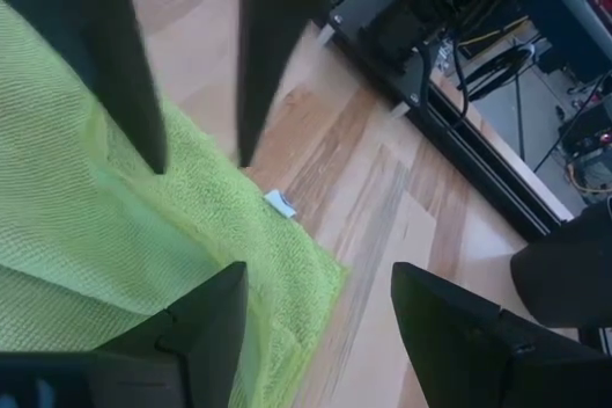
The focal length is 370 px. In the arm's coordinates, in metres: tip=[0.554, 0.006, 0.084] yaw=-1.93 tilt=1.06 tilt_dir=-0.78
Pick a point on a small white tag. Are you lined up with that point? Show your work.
Small white tag: at (280, 203)
Spot straight below the gripper: (193, 336)
Error right in the picture ≈ 0.045 m
Error up in the picture ≈ 0.088 m
Picture right, in the arm's axes = (cos(yaw), sin(yaw)) = (cos(-1.93), sin(-1.93)) = (-0.352, -0.936)
Picture up, in the arm's axes = (-sin(yaw), cos(yaw)) = (0.936, -0.352)
Move = error right × picture right + error up × picture up = 0.045 × (-0.352, -0.936) + 0.088 × (0.936, -0.352) = (0.067, -0.073) m
New position = tip + move = (0.554, 0.006) + (0.067, -0.073) = (0.621, -0.067) m
Length of the move = √(0.067² + (-0.073)²) = 0.099 m
Lined up (within 0.02 m)? 0.099 ≥ 0.02, so no
